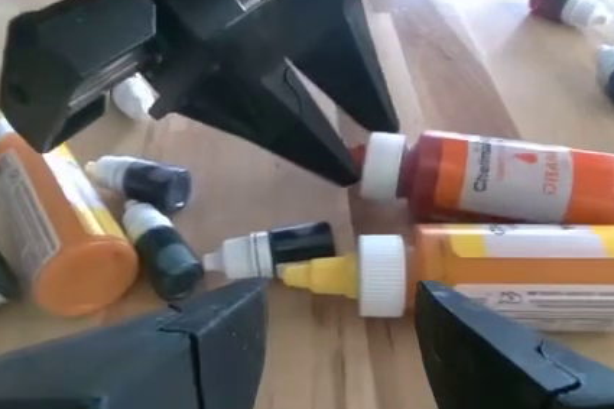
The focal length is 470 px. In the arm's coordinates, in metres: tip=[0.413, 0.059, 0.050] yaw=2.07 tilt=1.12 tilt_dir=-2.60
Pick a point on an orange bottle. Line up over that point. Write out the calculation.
Orange bottle: at (78, 257)
Spot straight below the gripper: (351, 396)
Gap right in the picture ≈ -0.087 m
Gap up in the picture ≈ 0.034 m
Picture right, in the arm's axes = (cos(yaw), sin(yaw)) = (cos(2.07), sin(2.07)) = (-0.479, 0.878)
Picture up, in the arm's axes = (-sin(yaw), cos(yaw)) = (-0.878, -0.479)
Move = gap right * picture right + gap up * picture up = -0.087 * (-0.479, 0.878) + 0.034 * (-0.878, -0.479) = (0.012, -0.093) m
New position = tip + move = (0.413, 0.059) + (0.012, -0.093) = (0.425, -0.034) m
Distance to move = sqrt(0.012^2 + (-0.093)^2) = 0.094 m
Lined up already (within 0.02 m)? 0.094 >= 0.02, so no
